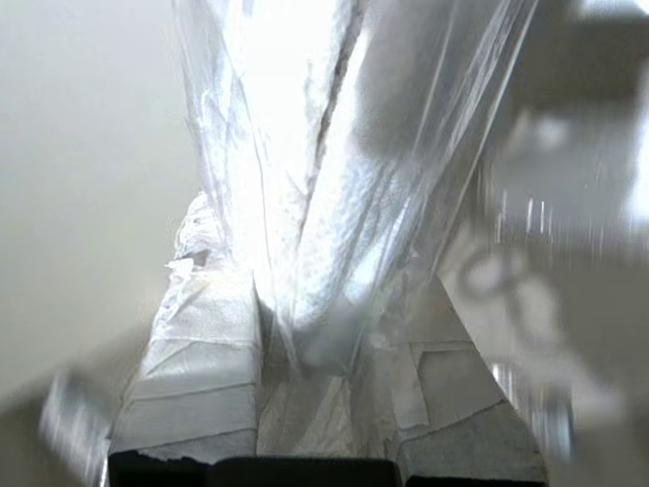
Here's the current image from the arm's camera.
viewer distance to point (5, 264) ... 41 centimetres.
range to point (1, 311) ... 43 centimetres.
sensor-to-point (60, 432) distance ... 74 centimetres.
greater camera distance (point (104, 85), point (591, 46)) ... Point (591, 46).
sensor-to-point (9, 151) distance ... 36 centimetres.
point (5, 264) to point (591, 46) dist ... 44 centimetres.
